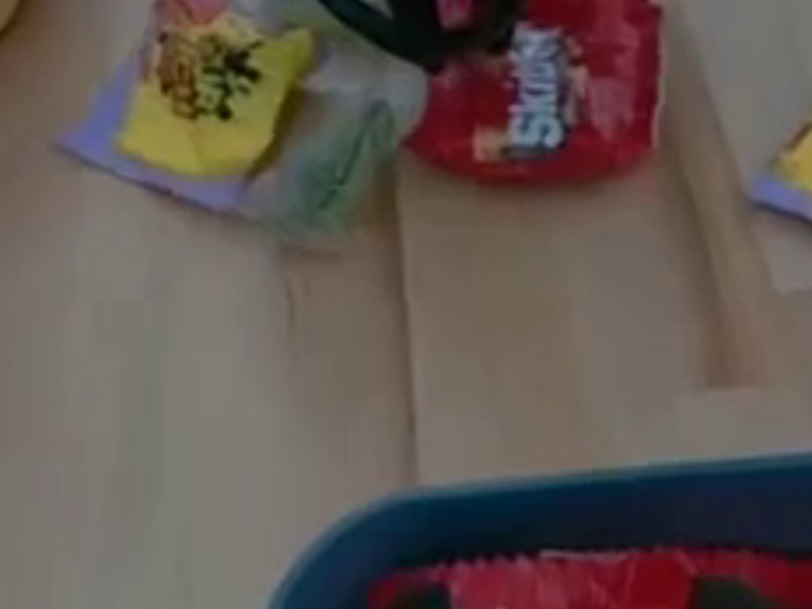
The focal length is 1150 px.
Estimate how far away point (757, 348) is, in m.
0.277
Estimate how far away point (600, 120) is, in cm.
31.4
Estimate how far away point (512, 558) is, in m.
0.203
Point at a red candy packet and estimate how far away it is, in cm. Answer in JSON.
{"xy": [544, 110], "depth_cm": 31.6}
